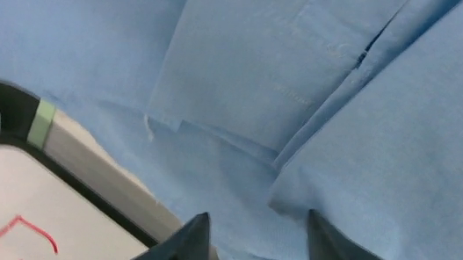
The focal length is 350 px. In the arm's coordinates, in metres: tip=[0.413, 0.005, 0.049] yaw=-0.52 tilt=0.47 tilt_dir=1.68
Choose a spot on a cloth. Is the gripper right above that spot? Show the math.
Cloth: pixel (265, 94)
Spot straight below the gripper: (267, 202)
Gap right in the image ≈ -0.004 m
Gap up in the image ≈ 0.049 m
Image right, in the arm's axes = (cos(yaw), sin(yaw)) = (cos(-0.52), sin(-0.52)) = (0.868, -0.497)
Image up, in the arm's axes = (-sin(yaw), cos(yaw)) = (0.497, 0.868)
Move = gap right × image right + gap up × image up = -0.004 × (0.868, -0.497) + 0.049 × (0.497, 0.868) = (0.021, 0.045) m
Goal = tip + move = (0.413, 0.005) + (0.021, 0.045) = (0.434, 0.050) m
Length of the move = √(0.021² + 0.045²) = 0.050 m
Lined up (within 0.02 m)? 0.050 ≥ 0.02, so no
